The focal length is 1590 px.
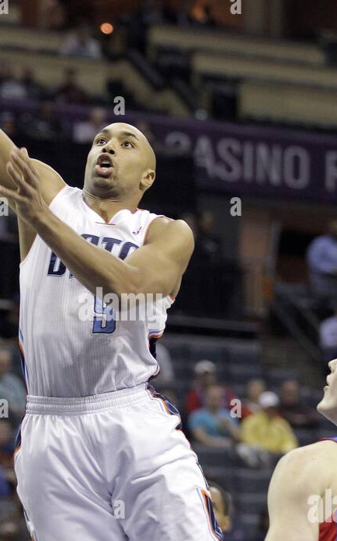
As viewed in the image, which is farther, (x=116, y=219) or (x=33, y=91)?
(x=33, y=91)

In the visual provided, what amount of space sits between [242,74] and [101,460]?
18825mm

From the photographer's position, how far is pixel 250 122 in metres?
22.3

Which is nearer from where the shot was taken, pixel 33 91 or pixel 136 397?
pixel 136 397

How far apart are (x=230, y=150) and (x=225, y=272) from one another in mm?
4361

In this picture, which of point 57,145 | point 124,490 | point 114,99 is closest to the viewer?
point 124,490

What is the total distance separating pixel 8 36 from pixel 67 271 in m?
16.8

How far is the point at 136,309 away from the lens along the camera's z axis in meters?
5.13

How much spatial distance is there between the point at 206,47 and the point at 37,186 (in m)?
19.2

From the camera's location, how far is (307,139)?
22761mm

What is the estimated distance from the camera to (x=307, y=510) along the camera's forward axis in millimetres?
3952

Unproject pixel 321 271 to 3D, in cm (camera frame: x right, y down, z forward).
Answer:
(193, 1, 2015)

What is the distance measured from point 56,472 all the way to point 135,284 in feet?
2.25

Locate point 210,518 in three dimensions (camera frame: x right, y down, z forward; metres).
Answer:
(0.14, 0.82, 5.19)

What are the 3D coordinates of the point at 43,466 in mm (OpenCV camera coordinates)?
(-409, 638, 5142)

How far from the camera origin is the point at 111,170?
17.8 feet

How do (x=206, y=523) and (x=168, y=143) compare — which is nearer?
(x=206, y=523)

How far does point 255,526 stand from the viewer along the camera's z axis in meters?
13.6

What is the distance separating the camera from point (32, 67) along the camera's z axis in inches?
836

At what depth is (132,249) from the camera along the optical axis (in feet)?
17.4

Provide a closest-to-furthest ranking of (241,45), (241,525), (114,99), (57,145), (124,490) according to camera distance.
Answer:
(124,490) < (241,525) < (57,145) < (114,99) < (241,45)

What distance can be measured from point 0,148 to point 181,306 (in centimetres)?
1228

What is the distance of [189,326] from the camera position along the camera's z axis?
1766cm
